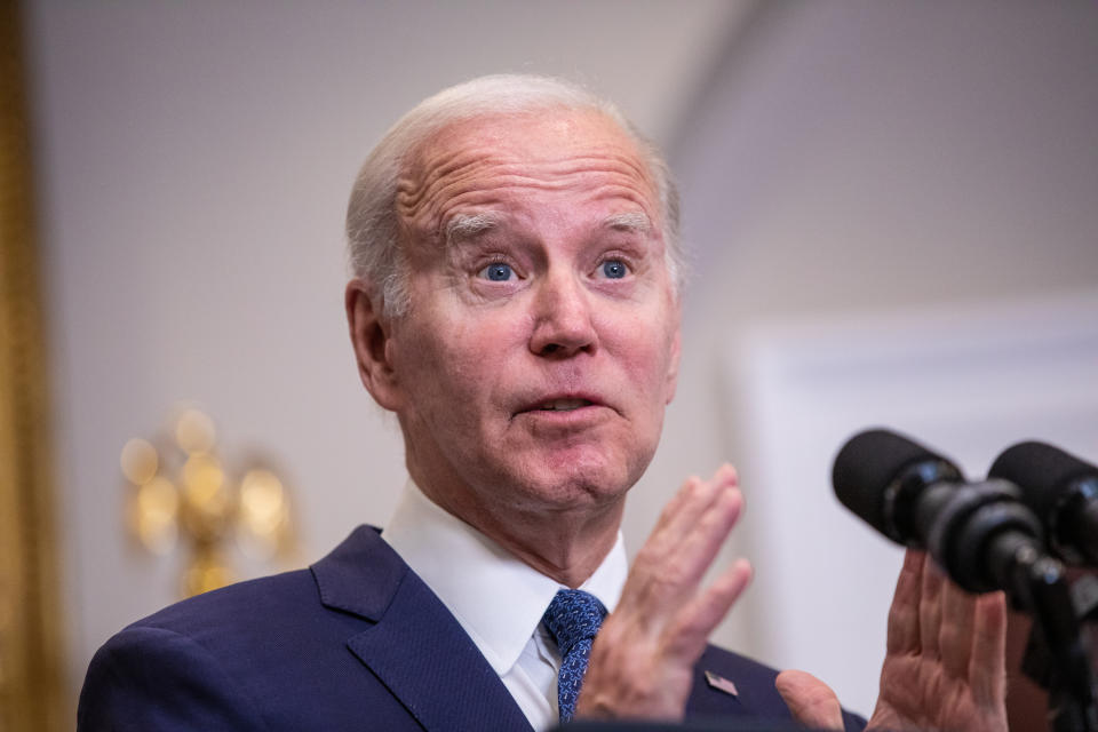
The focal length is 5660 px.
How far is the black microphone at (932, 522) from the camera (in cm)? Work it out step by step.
Opposite edges: (851, 436), (1057, 571)
True span across the view ≈ 11.1 cm
Apparent span = sqrt((1057 - 851)^2 + (571 - 436)^2) = 246 px
Distance from the camera = focal length * true span / apparent span = 5660 * 11.1 / 246 = 255.4 cm
